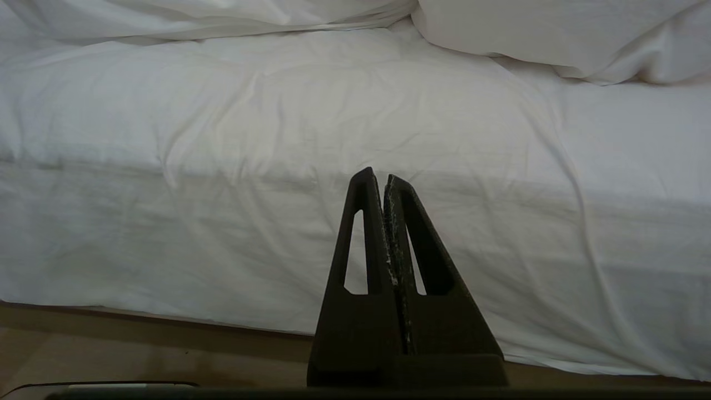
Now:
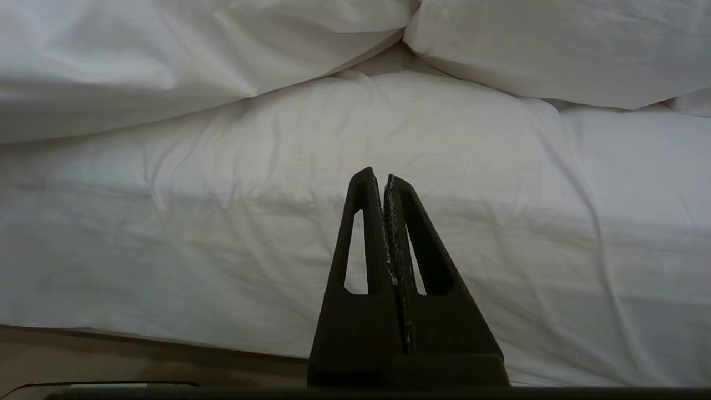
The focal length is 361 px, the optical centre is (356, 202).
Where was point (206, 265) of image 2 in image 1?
[214, 242]
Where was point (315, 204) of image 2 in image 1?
[318, 180]
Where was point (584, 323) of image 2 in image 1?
[569, 292]
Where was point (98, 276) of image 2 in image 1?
[110, 254]
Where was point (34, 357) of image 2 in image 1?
[42, 343]
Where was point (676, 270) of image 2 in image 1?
[653, 239]
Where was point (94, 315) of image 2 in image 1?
[105, 293]
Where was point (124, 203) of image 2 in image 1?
[137, 182]
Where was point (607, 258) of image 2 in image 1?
[589, 229]
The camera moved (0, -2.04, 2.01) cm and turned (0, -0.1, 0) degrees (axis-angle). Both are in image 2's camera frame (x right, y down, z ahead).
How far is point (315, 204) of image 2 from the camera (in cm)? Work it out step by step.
In image 1: (318, 180)
Lens distortion: small
With the camera's turn undone = (318, 180) rotated by (0, 0.1, 0) degrees = (319, 180)
Parallax in y = 180 − 204 = -24 px
Pixels from centre = 180 − 202 = -22 px
Depth = (focal length × move down − pixels from centre × move ahead) / parallax = (361 × (-2.04) − (-22) × 2.01) / (-24) = (-736.44 − (-44.22)) / (-24) = -692.22 / (-24) = 28.8 cm
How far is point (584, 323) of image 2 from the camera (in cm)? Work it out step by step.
In image 1: (569, 292)
Lens distortion: small
With the camera's turn undone = (569, 292) rotated by (0, 0.1, 0) degrees = (570, 292)
Parallax in y = 292 − 323 = -31 px
Pixels from centre = 292 − 202 = 90 px
Depth = (focal length × move down − pixels from centre × move ahead) / parallax = (361 × (-2.04) − 90 × 2.01) / (-31) = (-736.44 − 180.9) / (-31) = -917.34 / (-31) = 29.6 cm
